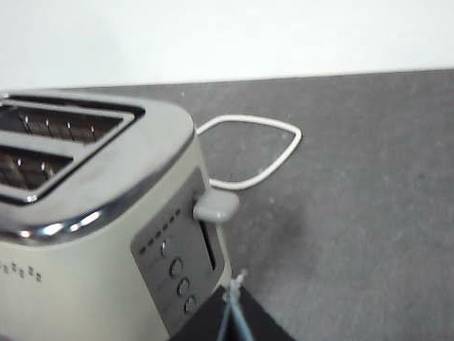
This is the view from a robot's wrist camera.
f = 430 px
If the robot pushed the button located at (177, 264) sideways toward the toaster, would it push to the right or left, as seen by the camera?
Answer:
left
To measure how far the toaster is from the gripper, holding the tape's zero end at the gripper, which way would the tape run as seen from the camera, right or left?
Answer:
left
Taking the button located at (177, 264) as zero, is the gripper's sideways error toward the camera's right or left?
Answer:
right
